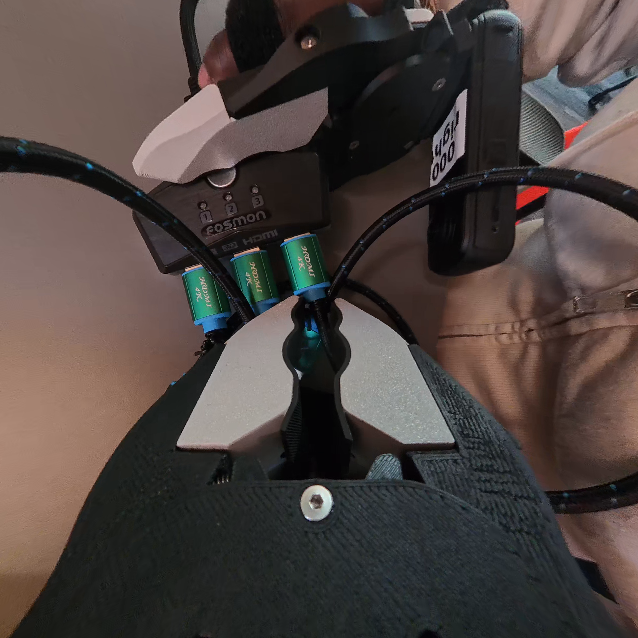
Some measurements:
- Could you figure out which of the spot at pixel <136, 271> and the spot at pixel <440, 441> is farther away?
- The more distant is the spot at pixel <136, 271>.
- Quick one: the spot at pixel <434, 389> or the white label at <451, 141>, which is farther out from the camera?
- The white label at <451, 141>.
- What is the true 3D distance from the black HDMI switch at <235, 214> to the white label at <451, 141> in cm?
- About 11.0 cm, straight-line.
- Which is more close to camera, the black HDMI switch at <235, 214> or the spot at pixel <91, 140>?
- Looks like the black HDMI switch at <235, 214>.
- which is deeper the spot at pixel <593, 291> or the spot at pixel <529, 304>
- Looks like the spot at pixel <529, 304>.
